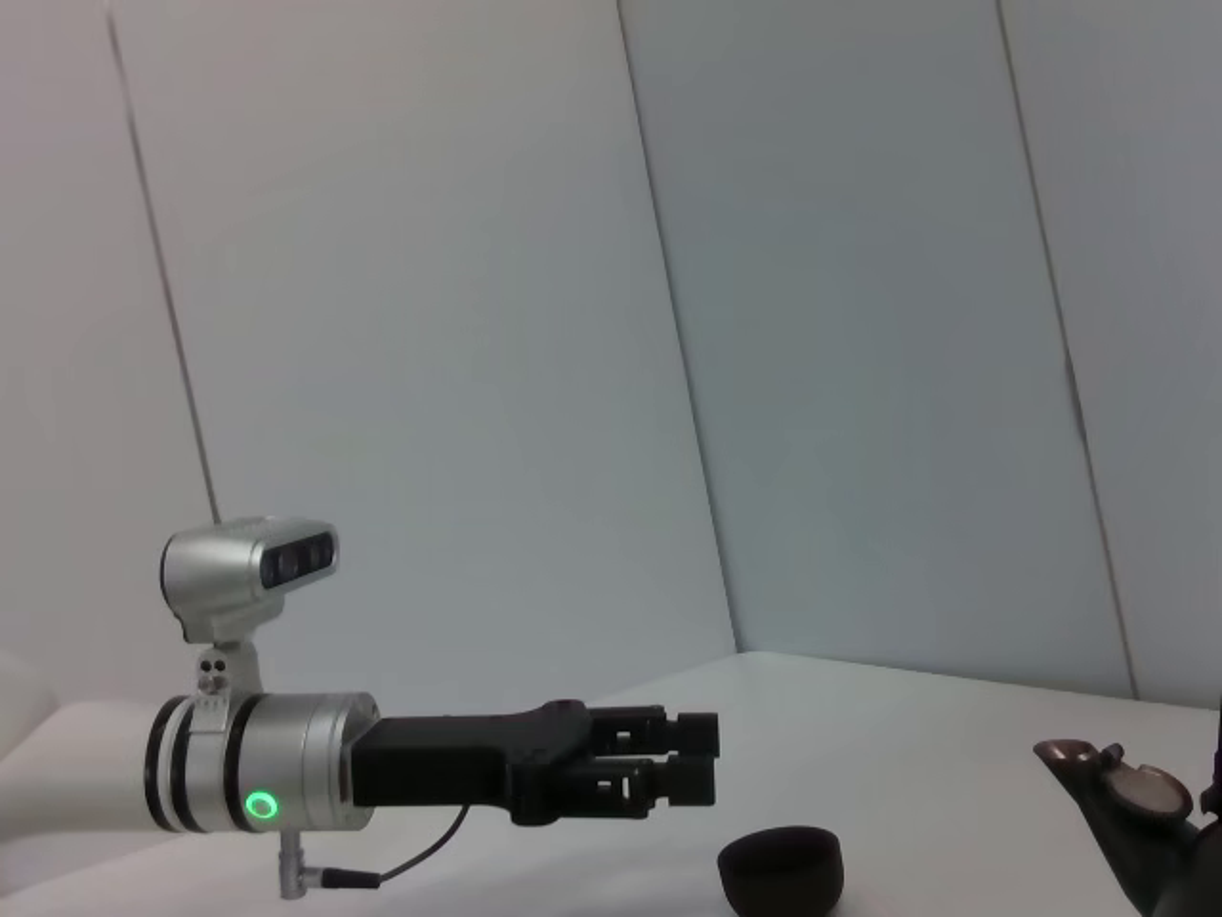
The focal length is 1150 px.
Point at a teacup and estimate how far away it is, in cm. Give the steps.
Position in the image: (781, 870)
Endpoints: (720, 871), (844, 871)
Size in pixels = 844 - 720 = 124 px
True size ~ 5.0 cm
Distance = focal length * true size / size in pixels = 1150 * 5.0 / 124 = 46.4 cm
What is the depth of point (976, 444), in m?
0.747
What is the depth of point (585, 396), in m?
0.944
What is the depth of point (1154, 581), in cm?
66.1
